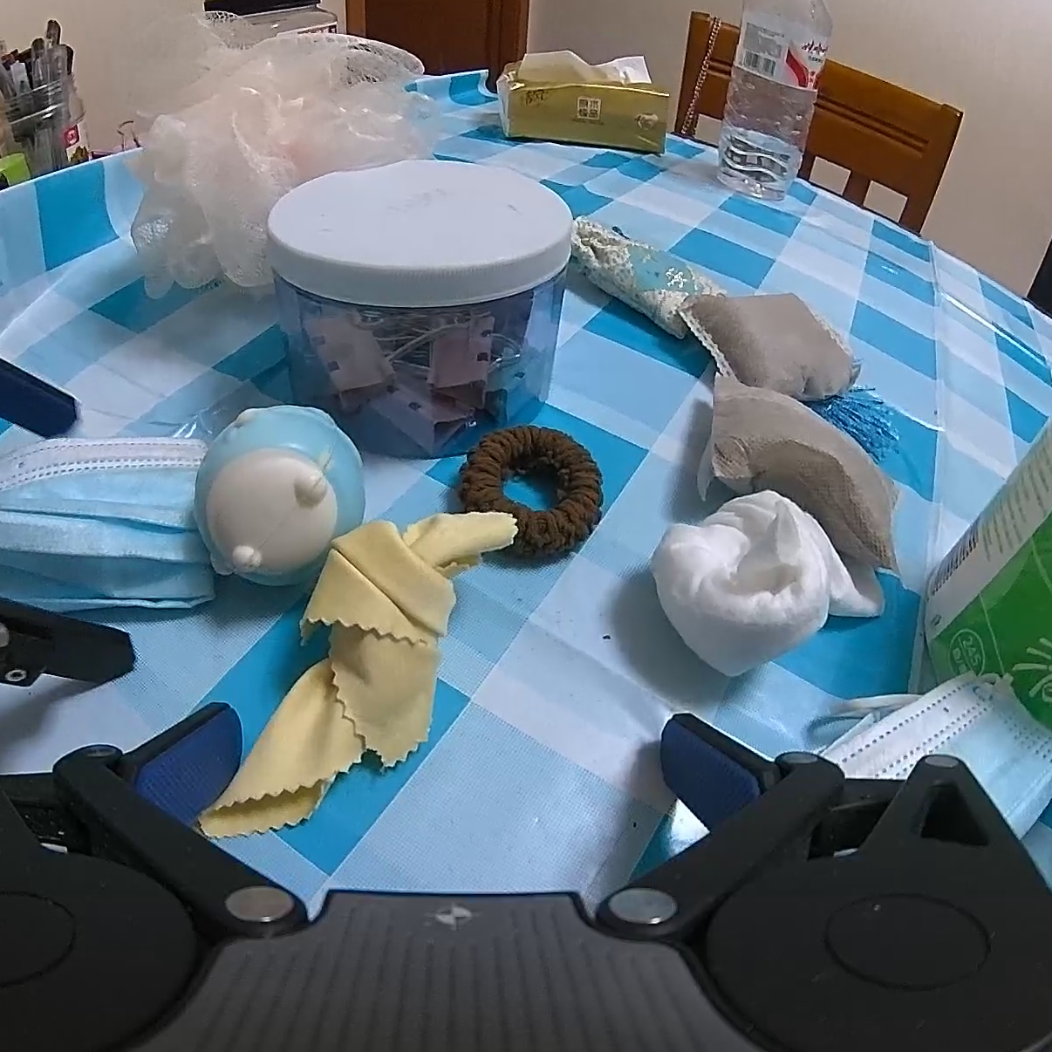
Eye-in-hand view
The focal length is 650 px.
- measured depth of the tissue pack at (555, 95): 0.411 m
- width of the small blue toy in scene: 0.042 m
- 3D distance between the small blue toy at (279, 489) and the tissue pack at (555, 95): 0.458 m
